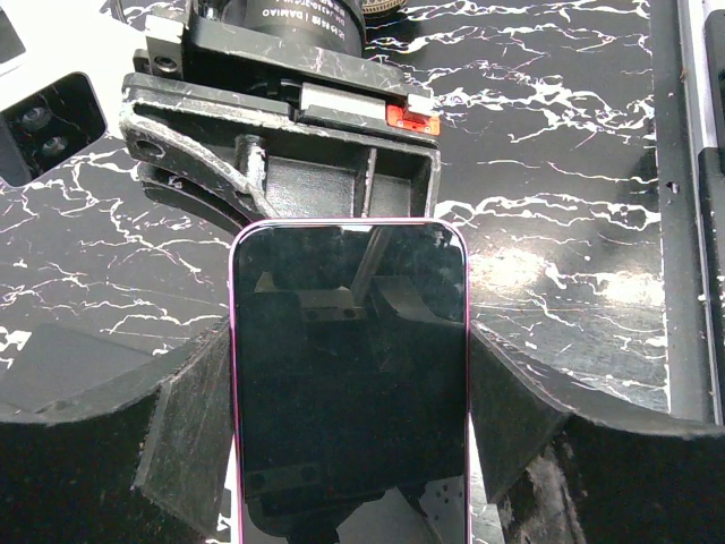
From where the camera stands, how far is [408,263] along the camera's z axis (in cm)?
13.0

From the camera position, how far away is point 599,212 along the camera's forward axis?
0.360 metres

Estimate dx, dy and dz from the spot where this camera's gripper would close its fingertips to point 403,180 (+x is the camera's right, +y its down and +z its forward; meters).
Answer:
(0.016, -0.054, 0.013)

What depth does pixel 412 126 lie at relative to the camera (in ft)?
0.493

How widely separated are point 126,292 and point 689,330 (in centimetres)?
45.5

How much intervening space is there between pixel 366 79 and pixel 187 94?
0.055m

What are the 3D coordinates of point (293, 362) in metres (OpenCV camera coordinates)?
(-0.020, 0.025, 0.126)

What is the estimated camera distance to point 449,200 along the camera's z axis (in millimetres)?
387

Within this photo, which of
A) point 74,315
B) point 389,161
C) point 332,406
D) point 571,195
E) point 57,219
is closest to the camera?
point 332,406

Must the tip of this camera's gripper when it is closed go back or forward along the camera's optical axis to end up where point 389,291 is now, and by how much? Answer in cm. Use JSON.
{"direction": "back", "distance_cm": 2.0}

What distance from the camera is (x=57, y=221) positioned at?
45.0 centimetres

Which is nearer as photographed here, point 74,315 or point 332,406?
point 332,406

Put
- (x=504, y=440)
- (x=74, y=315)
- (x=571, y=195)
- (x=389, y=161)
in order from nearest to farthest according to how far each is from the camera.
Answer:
(x=504, y=440)
(x=389, y=161)
(x=571, y=195)
(x=74, y=315)

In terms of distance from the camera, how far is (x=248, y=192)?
13.5 cm

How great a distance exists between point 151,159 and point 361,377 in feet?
0.310

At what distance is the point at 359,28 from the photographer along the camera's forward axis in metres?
0.170

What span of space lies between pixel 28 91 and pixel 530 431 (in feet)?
0.548

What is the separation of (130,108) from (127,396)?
0.085m

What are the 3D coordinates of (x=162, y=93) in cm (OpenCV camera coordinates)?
(-5.8, -5.3, 12.6)

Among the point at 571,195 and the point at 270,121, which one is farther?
the point at 571,195

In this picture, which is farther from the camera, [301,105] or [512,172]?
[512,172]

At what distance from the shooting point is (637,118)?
0.395 m

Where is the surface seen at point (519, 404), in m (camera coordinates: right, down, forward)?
(0.035, 0.029, 0.099)

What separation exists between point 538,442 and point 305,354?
0.215ft

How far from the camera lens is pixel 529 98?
0.425m

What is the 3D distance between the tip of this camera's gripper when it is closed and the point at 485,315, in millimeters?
208

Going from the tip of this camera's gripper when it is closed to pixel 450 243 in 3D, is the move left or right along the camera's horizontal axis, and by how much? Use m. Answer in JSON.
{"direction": "right", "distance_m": 0.028}
